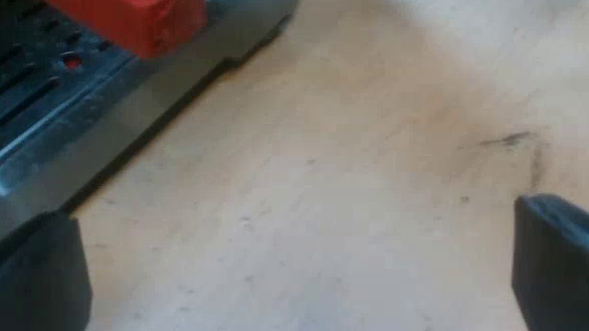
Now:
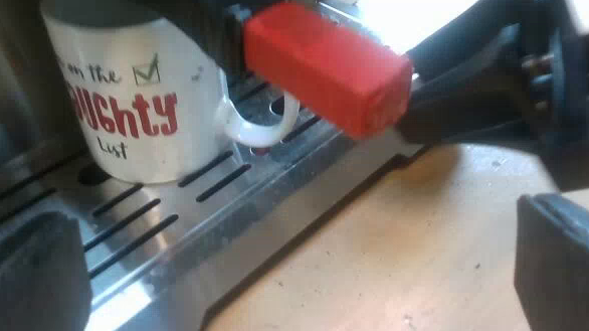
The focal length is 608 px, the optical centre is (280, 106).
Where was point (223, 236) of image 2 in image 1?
[33, 163]
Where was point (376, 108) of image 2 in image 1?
[161, 24]
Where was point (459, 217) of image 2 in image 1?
[292, 115]
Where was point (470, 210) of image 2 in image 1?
[303, 107]
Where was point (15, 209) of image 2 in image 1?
out of view
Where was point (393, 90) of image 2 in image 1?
[183, 0]
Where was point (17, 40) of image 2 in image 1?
out of view
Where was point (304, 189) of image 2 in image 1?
[125, 103]
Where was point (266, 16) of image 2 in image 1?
out of view
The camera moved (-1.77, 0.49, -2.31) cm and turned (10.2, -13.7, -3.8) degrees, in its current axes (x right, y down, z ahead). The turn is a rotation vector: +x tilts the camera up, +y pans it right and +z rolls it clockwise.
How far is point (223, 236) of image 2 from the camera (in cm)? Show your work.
Match in image 1: (33, 163)
Lens distortion: small
With the camera's turn undone = (33, 163) rotated by (-10.2, 13.7, 3.8) degrees = (179, 257)
Parallax in x = 179 - 223 = -44 px
Pixels from centre = 179 - 280 = -101 px
Depth = (focal length · move right - pixels from centre · move ahead) / parallax = (608 · (-1.77) - (-101) · (-2.31)) / (-44) = (-1076.16 - 233.31) / (-44) = -1309.47 / (-44) = 29.8 cm
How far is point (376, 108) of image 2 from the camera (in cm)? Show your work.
Match in image 1: (161, 24)
Lens distortion: small
With the camera's turn undone = (161, 24) rotated by (-10.2, 13.7, 3.8) degrees = (311, 131)
Parallax in x = 311 - 376 = -65 px
Pixels from centre = 311 - 280 = 31 px
Depth = (focal length · move right - pixels from centre · move ahead) / parallax = (608 · (-1.77) - 31 · (-2.31)) / (-65) = (-1076.16 - (-71.61)) / (-65) = -1004.55 / (-65) = 15.5 cm
